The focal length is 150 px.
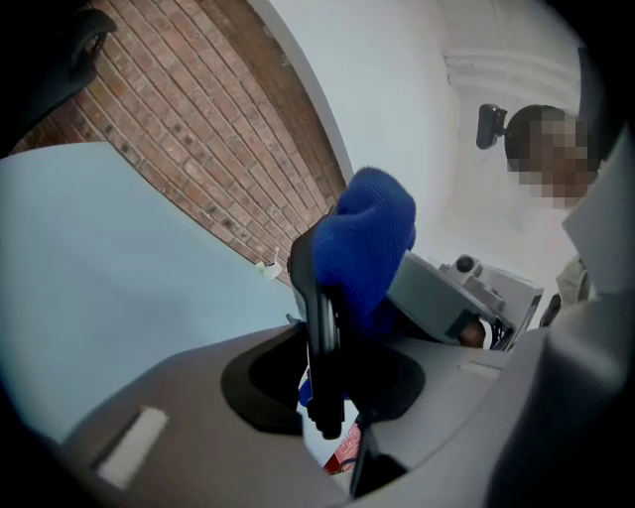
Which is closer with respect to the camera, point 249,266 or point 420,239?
point 249,266

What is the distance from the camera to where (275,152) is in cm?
54.7

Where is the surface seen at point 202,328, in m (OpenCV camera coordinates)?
(-0.235, 0.159, 0.247)

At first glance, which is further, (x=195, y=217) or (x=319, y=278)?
(x=195, y=217)

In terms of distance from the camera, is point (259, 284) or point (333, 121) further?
point (259, 284)

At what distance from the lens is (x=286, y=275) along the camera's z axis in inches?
38.61

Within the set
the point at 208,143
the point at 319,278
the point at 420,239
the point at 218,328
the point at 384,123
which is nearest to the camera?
the point at 319,278

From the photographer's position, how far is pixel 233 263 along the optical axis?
59.3cm

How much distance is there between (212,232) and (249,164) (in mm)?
333

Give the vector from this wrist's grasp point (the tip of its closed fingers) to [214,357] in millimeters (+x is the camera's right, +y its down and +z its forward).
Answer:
(-54, -6, -58)

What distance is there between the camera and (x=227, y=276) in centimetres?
48.5

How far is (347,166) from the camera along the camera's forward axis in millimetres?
647

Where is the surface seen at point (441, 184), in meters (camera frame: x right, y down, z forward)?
(1.258, -0.692, 1.182)

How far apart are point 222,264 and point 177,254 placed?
0.193m

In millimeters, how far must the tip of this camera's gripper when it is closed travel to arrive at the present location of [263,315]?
468

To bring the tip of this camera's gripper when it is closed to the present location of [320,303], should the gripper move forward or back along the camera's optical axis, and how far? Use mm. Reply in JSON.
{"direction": "back", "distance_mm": 24}

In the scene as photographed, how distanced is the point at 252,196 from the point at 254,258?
0.331 metres

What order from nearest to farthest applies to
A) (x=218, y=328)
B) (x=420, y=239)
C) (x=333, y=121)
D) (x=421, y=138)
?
(x=218, y=328) → (x=333, y=121) → (x=421, y=138) → (x=420, y=239)

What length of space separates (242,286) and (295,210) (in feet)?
1.471

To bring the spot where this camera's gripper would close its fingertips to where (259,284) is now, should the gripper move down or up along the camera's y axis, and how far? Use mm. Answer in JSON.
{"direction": "down", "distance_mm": 97}

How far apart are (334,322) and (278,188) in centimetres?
67.9

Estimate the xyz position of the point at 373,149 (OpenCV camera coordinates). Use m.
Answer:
(0.276, -0.500, 0.618)

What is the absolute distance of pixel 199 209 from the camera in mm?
506

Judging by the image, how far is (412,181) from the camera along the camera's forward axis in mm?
908

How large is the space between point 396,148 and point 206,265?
1.043 m

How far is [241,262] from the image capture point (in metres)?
0.671

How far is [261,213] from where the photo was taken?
0.668m
